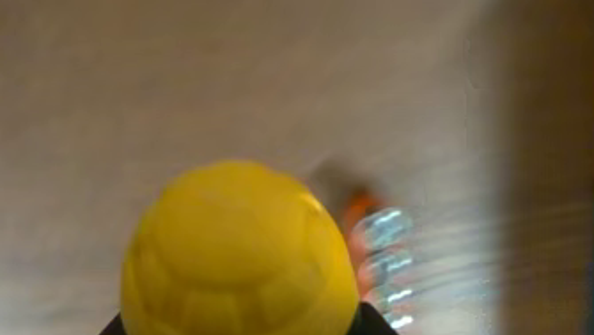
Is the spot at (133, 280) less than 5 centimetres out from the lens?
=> no
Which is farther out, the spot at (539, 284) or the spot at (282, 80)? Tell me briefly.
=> the spot at (539, 284)
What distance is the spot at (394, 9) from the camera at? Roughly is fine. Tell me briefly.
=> I'd say 22 centimetres.
